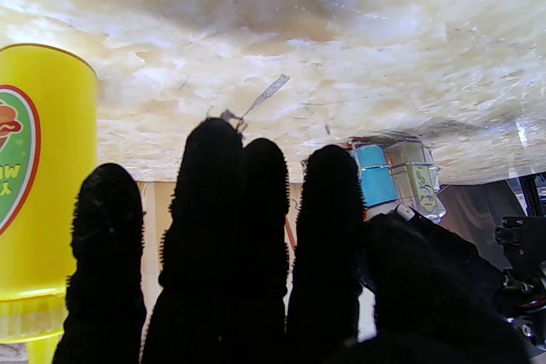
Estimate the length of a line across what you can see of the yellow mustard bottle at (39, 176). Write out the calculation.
Real size: about 14.0 cm
Edges: (26, 349), (50, 47)
Size in pixels = sqrt((50 - 26)^2 + (349 - 47)^2) = 303 px
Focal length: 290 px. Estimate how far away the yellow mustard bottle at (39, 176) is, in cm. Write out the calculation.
Depth = focal length * real size / size in pixels = 290 * 14.0 / 303 = 13.4 cm
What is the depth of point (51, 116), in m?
0.138
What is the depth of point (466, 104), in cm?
26.8
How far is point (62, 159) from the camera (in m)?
0.137
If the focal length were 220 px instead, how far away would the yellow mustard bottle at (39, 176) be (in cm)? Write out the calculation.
Depth = focal length * real size / size in pixels = 220 * 14.0 / 303 = 10.2 cm
